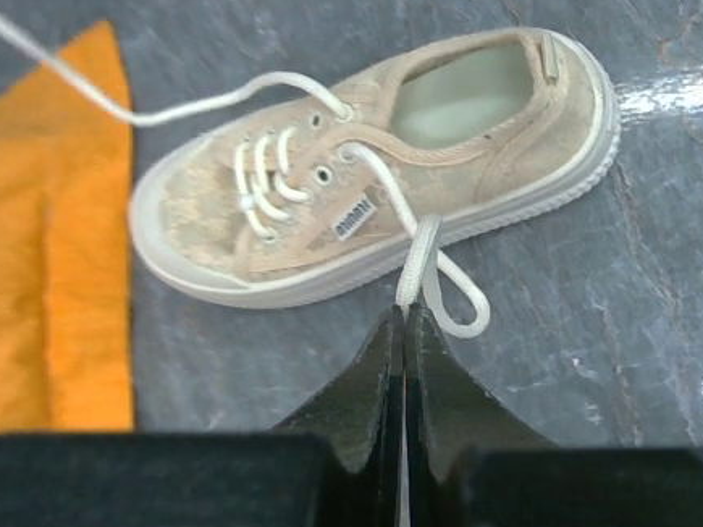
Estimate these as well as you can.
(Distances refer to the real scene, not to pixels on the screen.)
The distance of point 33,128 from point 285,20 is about 17 cm.
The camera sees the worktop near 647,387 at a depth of 28 cm.
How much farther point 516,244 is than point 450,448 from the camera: 23 cm.
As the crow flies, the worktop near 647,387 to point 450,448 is 24 cm.
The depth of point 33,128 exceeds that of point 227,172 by 7 cm.
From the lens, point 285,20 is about 35 cm away.
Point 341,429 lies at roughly 8 cm from the camera.
